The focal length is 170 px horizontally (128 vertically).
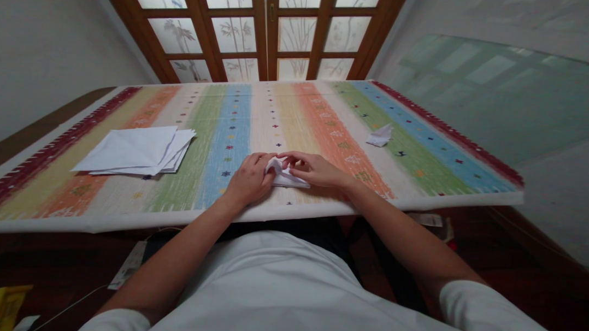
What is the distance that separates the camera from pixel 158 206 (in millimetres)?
343

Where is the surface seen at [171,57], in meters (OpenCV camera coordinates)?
(-1.359, -1.597, 1.600)

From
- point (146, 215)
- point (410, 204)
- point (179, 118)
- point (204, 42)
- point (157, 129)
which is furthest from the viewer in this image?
point (204, 42)

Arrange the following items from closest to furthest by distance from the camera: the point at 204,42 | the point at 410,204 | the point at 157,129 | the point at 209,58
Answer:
the point at 410,204 < the point at 157,129 < the point at 204,42 < the point at 209,58

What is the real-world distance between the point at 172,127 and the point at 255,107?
1.056 ft

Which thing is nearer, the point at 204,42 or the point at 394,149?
the point at 394,149

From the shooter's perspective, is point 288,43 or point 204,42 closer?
point 204,42

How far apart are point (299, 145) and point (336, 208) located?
250 mm

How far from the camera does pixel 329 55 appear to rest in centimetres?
187.7

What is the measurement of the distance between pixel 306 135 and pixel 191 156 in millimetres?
360

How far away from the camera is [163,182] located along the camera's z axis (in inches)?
15.02

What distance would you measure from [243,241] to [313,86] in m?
0.89

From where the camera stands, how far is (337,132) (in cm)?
58.0

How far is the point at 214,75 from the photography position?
1862mm

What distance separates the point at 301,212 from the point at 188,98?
768mm

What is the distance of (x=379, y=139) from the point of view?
1.747 ft

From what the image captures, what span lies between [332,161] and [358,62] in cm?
227.9

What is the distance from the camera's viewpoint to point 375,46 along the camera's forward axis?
1.82m

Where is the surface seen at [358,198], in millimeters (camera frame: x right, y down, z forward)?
(120, 82, 355)

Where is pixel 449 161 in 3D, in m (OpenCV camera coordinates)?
(0.424, -0.017, 0.536)

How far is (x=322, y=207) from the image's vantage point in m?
0.39

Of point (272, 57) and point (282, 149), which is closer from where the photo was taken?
point (282, 149)

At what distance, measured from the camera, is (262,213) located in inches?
14.12
